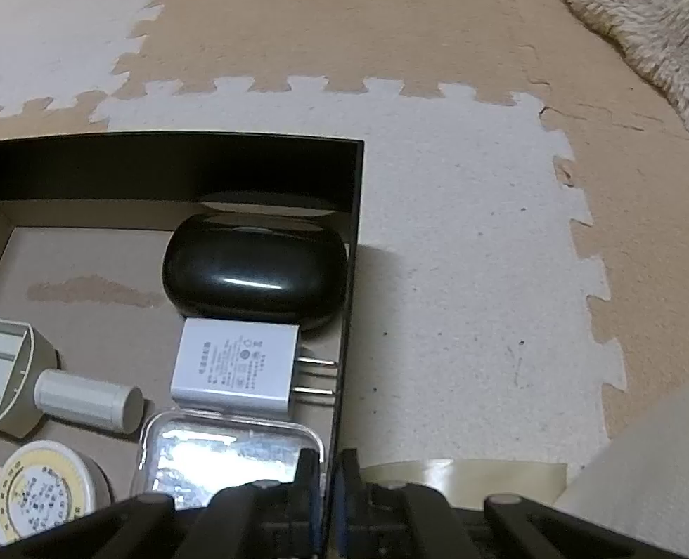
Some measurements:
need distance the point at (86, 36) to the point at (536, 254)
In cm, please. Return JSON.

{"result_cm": 36.9}

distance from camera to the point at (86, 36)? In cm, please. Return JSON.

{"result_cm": 35.3}

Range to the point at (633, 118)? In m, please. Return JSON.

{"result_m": 0.317}

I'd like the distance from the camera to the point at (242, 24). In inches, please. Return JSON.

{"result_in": 13.8}

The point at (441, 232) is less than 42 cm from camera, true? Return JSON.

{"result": true}

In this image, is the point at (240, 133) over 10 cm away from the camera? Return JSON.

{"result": true}

